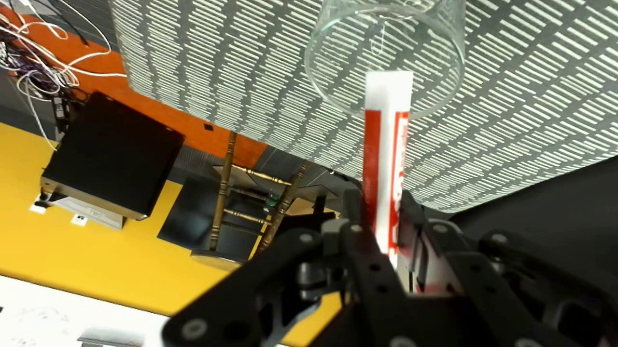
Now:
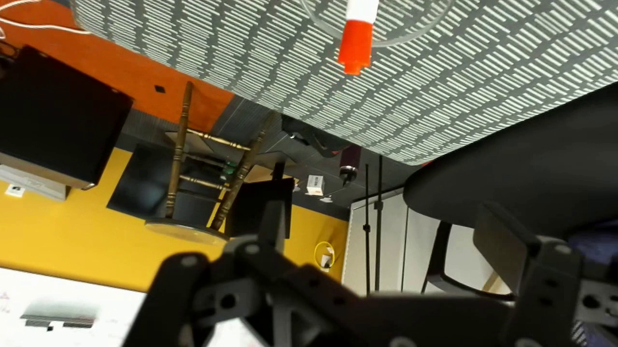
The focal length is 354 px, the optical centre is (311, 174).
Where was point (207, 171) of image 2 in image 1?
[251, 203]
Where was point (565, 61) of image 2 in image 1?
[601, 119]
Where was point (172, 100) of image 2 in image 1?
[219, 137]
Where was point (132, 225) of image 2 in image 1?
[179, 255]
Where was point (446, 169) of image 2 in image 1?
[489, 213]
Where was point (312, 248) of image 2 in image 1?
hidden
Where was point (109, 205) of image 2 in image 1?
[159, 235]
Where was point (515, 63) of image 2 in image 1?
[546, 121]
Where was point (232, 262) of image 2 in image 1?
on the gripper
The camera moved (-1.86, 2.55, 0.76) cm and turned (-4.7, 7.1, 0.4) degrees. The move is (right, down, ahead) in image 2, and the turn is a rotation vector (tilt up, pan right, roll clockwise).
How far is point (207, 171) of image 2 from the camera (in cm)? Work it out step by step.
Match in image 1: (251, 203)
Lens distortion: small
Corrected for the turn = (251, 203) rotated by (4.7, -7.1, -0.4) degrees = (205, 175)
Disparity in y = 175 - 171 = 4 px, too small to triangulate
Depth by eye ≈ 200.4 cm
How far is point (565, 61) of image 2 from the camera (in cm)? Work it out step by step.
Match in image 1: (601, 119)
Lens distortion: small
Corrected for the turn = (601, 119) rotated by (4.7, -7.1, -0.4) degrees = (537, 93)
Disparity in y = 93 - 61 = 32 px
Pixels from centre = 93 - 174 = -81 px
Depth = (focal length * move down - pixels from centre * move ahead) / disparity = (354 * 2.55 - (-81) * 0.76) / 32 = (902.7 - (-61.56)) / 32 = 964.26 / 32 = 30.1 cm
